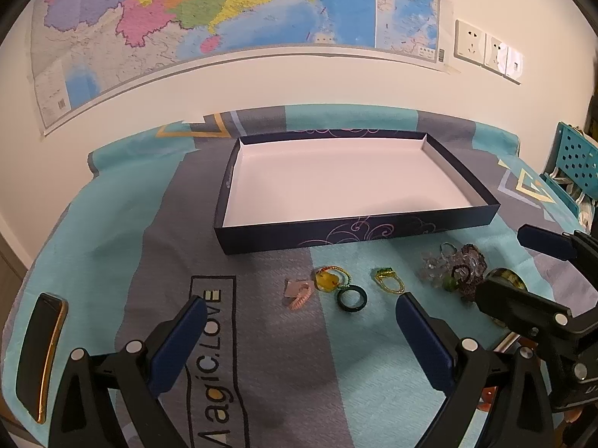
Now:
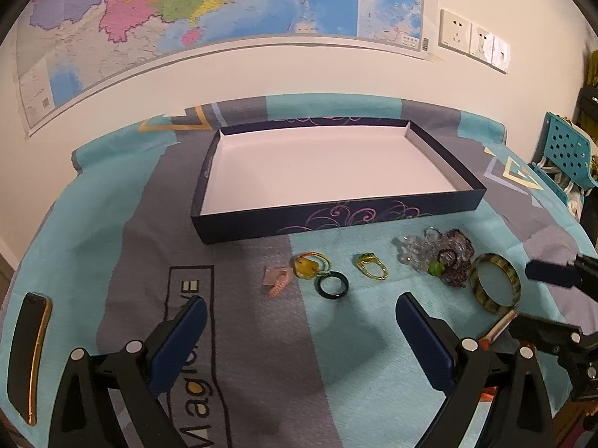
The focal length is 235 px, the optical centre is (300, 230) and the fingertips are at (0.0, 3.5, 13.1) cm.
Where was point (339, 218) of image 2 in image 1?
[359, 233]
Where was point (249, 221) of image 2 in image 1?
[271, 234]
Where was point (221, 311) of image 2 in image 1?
[243, 322]
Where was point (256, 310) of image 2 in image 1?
[277, 321]
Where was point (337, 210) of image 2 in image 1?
[357, 226]
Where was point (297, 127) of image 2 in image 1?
[316, 138]
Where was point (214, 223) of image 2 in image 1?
[236, 234]
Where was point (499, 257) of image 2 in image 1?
[510, 272]
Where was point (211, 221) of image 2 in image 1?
[234, 232]
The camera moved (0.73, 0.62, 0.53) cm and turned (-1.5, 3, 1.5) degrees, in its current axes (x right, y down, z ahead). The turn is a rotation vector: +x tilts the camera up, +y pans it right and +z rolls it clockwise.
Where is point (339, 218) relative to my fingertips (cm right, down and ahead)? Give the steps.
Match in image 1: (359, 233)
Lens distortion: small
Without the rotation = (359, 233) rotated by (1.5, -3, -1.5) degrees = (346, 225)
Shift in x = 346 - 339 = 7 px, too small to triangulate
Estimated depth ≈ 19.2 cm
Right of the camera = (x - centre x) * depth / focal length = (339 - 300) * 19.2 / 235 = 3.2 cm
Down from the camera = (y - centre y) * depth / focal length = (218 - 230) * 19.2 / 235 = -1.0 cm
Offset = (right, down, depth) - fingertips = (3.2, -1.0, 19.2) - (0.0, 3.5, 13.1) = (3.2, -4.5, 6.1) cm
Would the fingertips close on that exact spot? no
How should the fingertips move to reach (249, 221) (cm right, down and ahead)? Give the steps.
Match in image 1: (271, 234)
Lens distortion: too large to triangulate
Estimated depth ≈ 17.8 cm
Right of the camera = (x - centre x) * depth / focal length = (249 - 300) * 17.8 / 235 = -3.9 cm
Down from the camera = (y - centre y) * depth / focal length = (221 - 230) * 17.8 / 235 = -0.7 cm
Offset = (right, down, depth) - fingertips = (-3.9, -0.7, 17.8) - (0.0, 3.5, 13.1) = (-3.9, -4.2, 4.7) cm
Would the fingertips close on that exact spot? no
